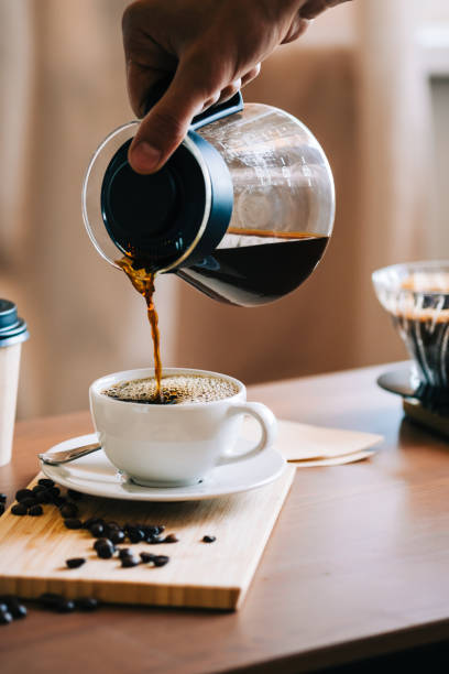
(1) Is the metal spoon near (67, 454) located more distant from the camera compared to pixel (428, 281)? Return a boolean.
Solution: False
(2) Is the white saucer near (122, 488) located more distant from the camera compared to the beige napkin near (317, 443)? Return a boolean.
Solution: False
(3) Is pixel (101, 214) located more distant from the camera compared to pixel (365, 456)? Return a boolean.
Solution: False
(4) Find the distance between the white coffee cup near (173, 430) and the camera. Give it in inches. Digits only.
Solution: 29.7
